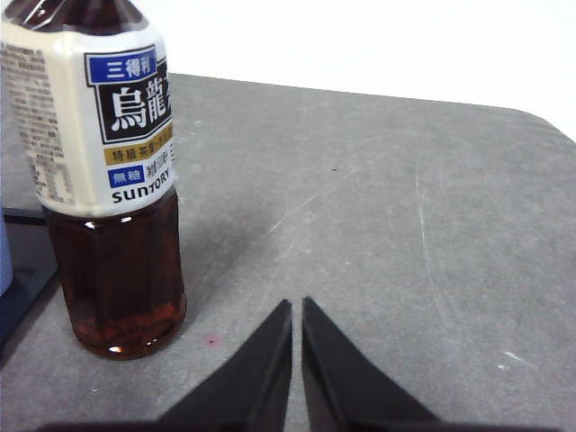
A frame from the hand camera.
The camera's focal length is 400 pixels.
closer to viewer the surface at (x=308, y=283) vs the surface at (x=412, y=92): surface at (x=308, y=283)
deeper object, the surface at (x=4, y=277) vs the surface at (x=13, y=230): surface at (x=13, y=230)
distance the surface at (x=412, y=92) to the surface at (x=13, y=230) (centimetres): 59
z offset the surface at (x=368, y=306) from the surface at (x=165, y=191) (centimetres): 9
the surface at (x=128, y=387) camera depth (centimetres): 22
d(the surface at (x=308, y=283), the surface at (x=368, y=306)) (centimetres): 5
